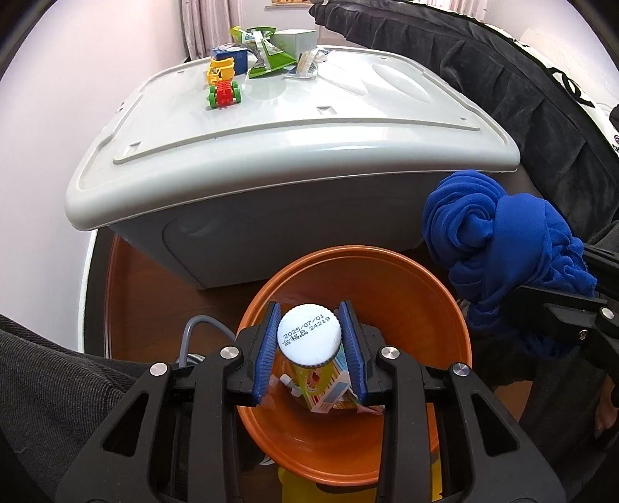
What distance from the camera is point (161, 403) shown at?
4.9 centimetres

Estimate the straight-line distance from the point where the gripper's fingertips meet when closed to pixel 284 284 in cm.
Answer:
10.6

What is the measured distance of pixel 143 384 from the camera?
54mm

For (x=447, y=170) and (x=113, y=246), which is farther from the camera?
(x=113, y=246)

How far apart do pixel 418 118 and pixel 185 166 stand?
0.270 metres

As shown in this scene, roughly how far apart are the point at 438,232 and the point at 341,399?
302mm

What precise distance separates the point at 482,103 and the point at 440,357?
0.473 meters

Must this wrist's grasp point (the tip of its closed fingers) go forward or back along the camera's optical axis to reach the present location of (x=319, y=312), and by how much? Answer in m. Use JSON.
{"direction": "back", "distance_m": 0.020}

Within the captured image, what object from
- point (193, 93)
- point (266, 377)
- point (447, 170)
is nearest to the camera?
point (266, 377)

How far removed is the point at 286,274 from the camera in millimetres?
225

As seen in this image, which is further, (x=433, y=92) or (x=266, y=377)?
(x=433, y=92)

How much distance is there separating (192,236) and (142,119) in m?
0.193

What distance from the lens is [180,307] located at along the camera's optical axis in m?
0.474

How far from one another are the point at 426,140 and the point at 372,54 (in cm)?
41.5

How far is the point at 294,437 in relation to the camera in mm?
213

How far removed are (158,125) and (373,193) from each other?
11.32 inches

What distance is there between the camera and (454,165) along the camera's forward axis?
0.714ft

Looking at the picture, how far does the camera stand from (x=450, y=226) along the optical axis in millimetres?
80

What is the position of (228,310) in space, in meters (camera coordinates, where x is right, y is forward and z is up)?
(-0.178, 0.480, -0.127)

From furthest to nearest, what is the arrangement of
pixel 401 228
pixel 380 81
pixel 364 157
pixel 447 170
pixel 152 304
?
pixel 152 304 > pixel 401 228 > pixel 380 81 > pixel 447 170 > pixel 364 157

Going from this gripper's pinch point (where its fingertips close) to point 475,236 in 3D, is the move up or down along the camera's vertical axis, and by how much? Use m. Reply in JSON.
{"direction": "up", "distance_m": 0.040}

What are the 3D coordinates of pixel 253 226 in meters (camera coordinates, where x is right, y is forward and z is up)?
(-0.073, 0.292, 0.032)

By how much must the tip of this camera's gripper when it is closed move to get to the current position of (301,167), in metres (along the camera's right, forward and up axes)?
(-0.009, 0.061, 0.105)

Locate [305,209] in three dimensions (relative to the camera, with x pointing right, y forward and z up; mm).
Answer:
(-7, 285, 51)

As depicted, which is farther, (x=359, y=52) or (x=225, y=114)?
(x=359, y=52)

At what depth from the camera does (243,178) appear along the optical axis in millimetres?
184

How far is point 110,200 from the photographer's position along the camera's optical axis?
0.526 ft
